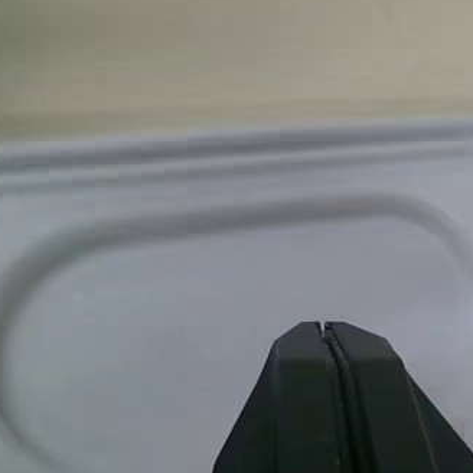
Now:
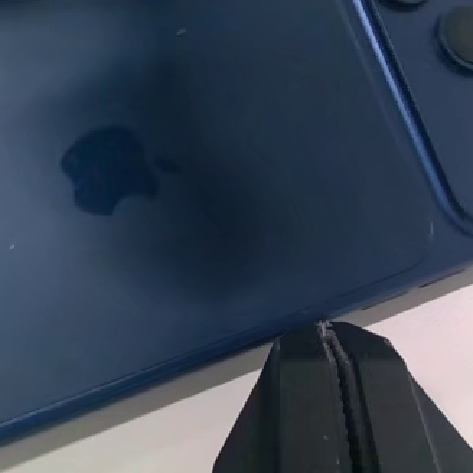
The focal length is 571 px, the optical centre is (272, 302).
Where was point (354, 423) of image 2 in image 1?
on the gripper
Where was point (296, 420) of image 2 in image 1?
on the gripper
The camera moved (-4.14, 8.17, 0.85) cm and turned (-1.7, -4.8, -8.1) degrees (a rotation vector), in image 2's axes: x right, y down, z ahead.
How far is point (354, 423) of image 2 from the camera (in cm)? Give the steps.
Same point in image 1: it moves with the camera, so can't triangulate
Estimated depth ≈ 6.9 cm
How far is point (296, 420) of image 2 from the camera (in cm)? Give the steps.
Same point in image 1: it moves with the camera, so can't triangulate
Estimated depth ≈ 6.7 cm
